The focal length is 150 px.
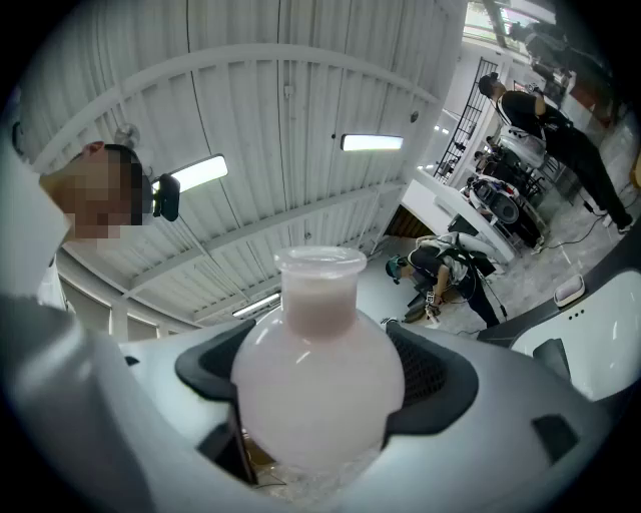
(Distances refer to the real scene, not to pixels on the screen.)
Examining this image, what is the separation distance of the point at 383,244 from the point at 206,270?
16.793 feet

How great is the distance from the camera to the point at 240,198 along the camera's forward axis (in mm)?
1647

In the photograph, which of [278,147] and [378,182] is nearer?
[278,147]

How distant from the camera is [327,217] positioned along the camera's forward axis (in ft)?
9.271

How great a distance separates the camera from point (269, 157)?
4.836 ft

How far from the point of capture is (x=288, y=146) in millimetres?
1484

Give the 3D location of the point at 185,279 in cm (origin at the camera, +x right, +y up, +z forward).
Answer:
(-215.4, -46.0, 194.9)

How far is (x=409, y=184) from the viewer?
117.12 inches

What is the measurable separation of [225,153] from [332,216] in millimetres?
2073

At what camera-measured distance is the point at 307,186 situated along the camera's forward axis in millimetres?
2052

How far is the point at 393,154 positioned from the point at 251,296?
13.272 ft

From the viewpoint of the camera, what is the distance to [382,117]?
168.3 centimetres

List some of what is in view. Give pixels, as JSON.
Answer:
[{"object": "pale pink round-bellied bottle", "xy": [322, 371]}]

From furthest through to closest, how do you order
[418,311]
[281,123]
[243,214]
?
1. [418,311]
2. [243,214]
3. [281,123]

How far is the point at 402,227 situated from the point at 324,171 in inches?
134.41

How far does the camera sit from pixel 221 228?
5.833 feet

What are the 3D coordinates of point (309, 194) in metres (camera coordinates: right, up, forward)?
(-0.138, 0.840, 2.186)

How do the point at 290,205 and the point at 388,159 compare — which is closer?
the point at 290,205
